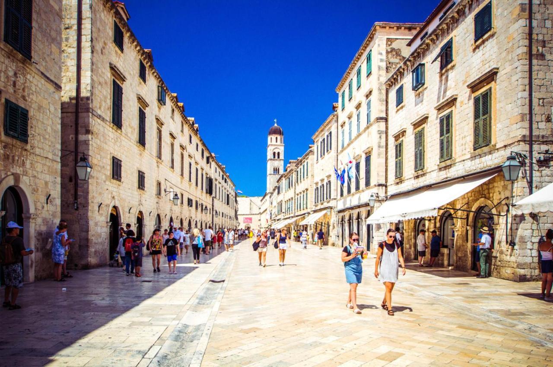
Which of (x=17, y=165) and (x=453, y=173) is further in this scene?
(x=453, y=173)

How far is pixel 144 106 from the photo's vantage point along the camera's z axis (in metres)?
23.5

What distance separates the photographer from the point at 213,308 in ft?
28.1

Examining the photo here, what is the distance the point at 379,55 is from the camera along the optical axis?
25656mm

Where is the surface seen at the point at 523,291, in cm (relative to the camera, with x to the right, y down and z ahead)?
(612, 267, 1071)

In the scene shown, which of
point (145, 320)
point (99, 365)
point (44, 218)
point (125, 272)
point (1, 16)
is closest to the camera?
point (99, 365)

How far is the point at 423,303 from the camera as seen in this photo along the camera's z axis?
920 cm

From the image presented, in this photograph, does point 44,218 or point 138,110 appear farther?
point 138,110

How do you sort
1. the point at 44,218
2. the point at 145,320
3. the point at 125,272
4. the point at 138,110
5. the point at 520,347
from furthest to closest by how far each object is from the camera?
1. the point at 138,110
2. the point at 125,272
3. the point at 44,218
4. the point at 145,320
5. the point at 520,347

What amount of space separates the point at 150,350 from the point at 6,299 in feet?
13.6

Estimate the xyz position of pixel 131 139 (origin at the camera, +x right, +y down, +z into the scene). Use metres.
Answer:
(-7.06, -2.13, 21.06)

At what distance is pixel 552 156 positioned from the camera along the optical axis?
12.5m

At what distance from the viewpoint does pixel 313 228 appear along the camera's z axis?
46.4 m

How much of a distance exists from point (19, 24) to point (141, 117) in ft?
39.9

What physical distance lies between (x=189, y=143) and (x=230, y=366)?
34990 mm

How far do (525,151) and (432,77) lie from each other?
282 inches

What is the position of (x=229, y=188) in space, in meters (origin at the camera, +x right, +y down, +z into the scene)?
(-8.52, 0.86, 77.88)

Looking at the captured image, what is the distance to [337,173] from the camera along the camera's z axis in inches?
1320

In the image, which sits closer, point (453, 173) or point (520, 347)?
point (520, 347)

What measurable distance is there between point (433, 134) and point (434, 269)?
18.3ft

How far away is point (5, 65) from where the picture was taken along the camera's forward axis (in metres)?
10.4

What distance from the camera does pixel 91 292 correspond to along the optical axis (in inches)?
400

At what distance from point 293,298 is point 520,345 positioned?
4.72 meters
